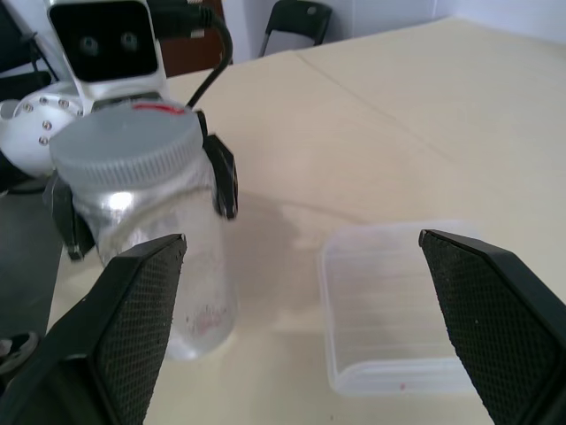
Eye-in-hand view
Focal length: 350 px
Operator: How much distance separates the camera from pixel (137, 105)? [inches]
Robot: 5.6 in
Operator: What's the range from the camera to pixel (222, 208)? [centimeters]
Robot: 14.5 cm
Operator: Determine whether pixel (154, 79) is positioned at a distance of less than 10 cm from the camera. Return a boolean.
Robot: False
